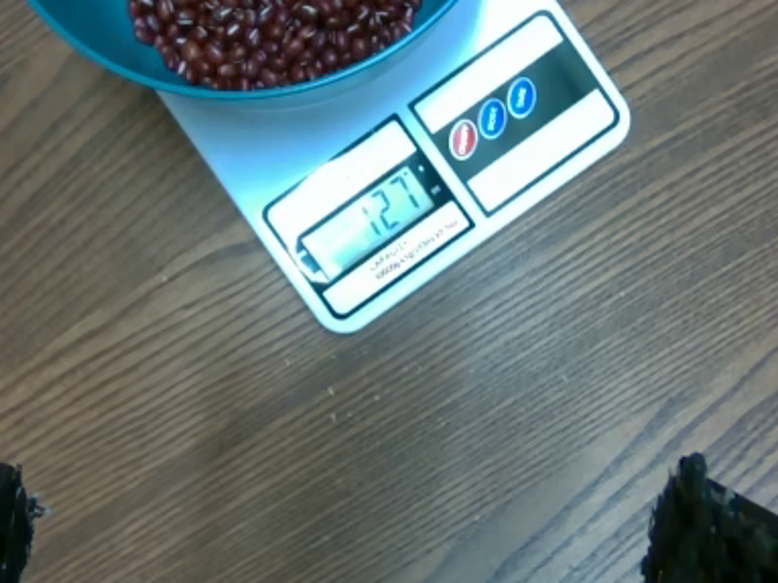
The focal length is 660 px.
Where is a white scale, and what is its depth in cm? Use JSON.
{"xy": [382, 169], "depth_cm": 26.6}
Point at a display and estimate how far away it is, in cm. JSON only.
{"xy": [374, 218], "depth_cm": 26.8}
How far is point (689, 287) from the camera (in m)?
0.275
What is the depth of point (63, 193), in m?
0.295
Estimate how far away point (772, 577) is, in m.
0.071
